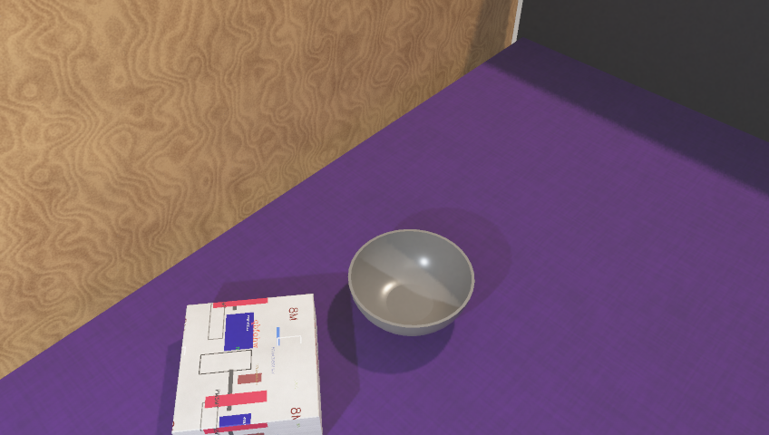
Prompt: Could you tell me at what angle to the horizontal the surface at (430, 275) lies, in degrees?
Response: 38

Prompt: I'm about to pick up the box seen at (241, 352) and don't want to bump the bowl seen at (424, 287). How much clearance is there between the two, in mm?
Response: 38

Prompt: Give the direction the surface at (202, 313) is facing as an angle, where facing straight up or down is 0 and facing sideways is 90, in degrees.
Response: 0

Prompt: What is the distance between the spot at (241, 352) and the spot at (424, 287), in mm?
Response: 220

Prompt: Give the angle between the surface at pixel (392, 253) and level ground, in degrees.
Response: 60

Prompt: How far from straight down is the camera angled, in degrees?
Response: 44

